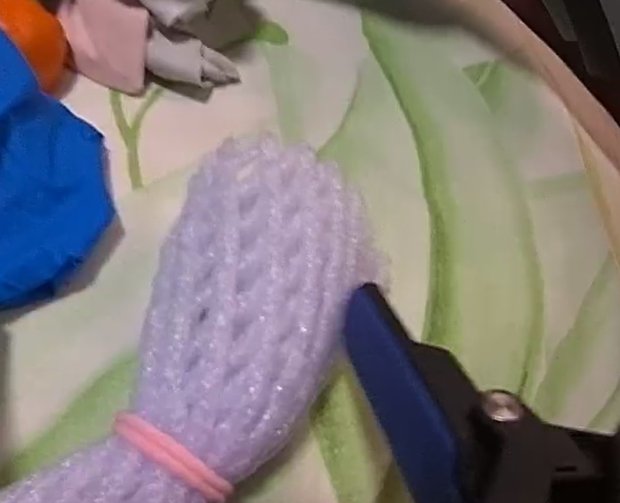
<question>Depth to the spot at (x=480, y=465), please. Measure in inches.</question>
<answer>3.0 inches</answer>
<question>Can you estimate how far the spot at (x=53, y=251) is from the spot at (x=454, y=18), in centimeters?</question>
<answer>21.1 centimeters</answer>
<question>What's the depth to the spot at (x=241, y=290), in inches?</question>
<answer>4.3 inches</answer>
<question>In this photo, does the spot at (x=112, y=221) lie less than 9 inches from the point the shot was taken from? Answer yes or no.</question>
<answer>yes</answer>
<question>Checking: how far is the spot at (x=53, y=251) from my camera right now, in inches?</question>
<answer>4.7 inches</answer>
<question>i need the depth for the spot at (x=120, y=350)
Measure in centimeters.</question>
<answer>12.2 centimeters</answer>
